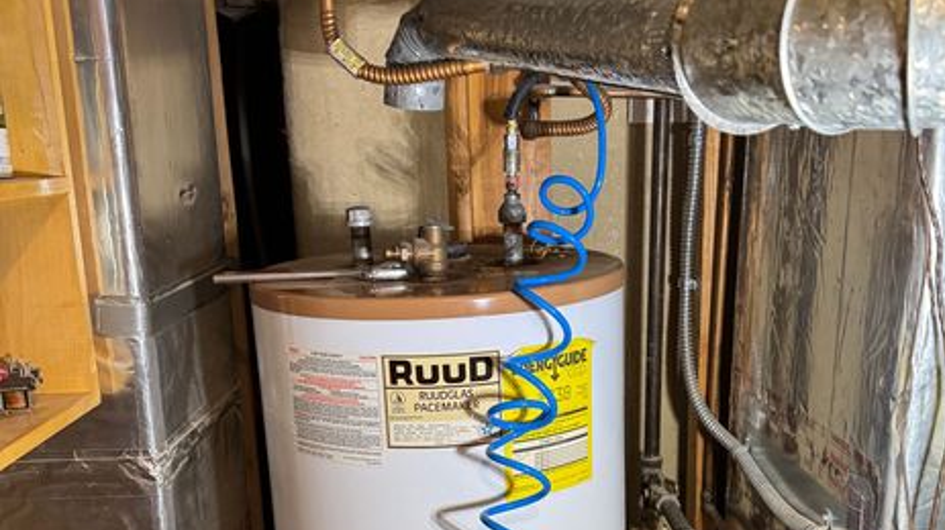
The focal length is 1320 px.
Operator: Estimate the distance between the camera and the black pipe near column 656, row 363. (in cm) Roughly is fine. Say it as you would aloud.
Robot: two hundred twenty-four centimetres
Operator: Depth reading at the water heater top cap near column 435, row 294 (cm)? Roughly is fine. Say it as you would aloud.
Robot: one hundred sixty-two centimetres
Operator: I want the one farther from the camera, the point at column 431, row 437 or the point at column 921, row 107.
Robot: the point at column 431, row 437
